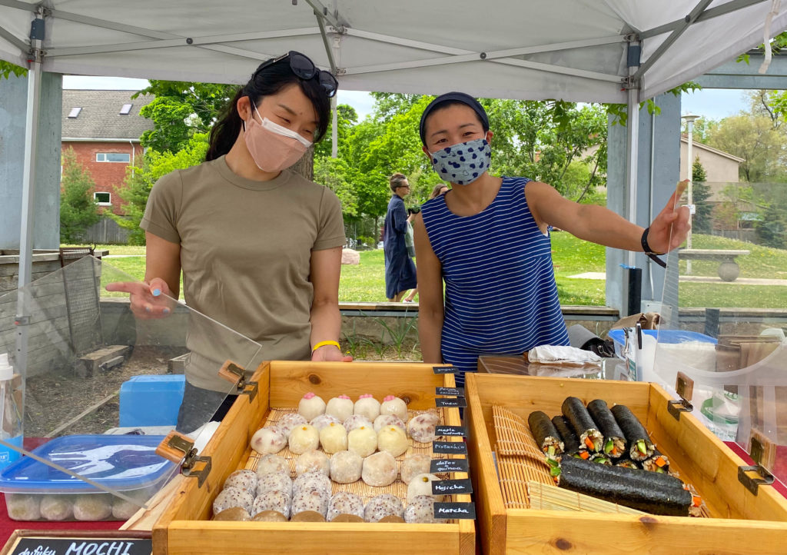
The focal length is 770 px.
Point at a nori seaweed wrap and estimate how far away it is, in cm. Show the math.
Pixel: (625, 486)
Edge pixels: (560, 470), (691, 503)
Span in pixels = √((691 − 560)² + (503 − 470)²) = 135 px
Actual span ≈ 19.7 cm
Depth = focal length × actual span / span in pixels = 770 × 19.7 / 135 = 112.4 cm
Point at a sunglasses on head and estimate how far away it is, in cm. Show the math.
Pixel: (306, 71)
Edge pixels: (268, 60), (338, 85)
Span in pixels = √((338 − 268)² + (85 − 60)²) = 74 px
Actual span ≈ 14.1 cm
Depth = focal length × actual span / span in pixels = 770 × 14.1 / 74 = 146.7 cm
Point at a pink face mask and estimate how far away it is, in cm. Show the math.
Pixel: (273, 144)
Edge pixels: (244, 130), (300, 157)
Span in pixels = √((300 − 244)² + (157 − 130)²) = 62 px
Actual span ≈ 12.1 cm
Depth = focal length × actual span / span in pixels = 770 × 12.1 / 62 = 150.3 cm
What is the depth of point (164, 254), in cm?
149.2
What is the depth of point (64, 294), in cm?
117.4
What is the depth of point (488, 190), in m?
1.747
